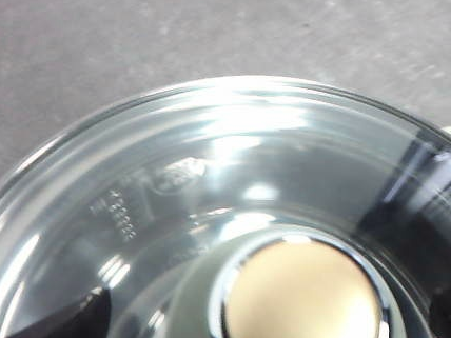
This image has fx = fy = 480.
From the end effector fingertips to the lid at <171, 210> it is 10.6cm.
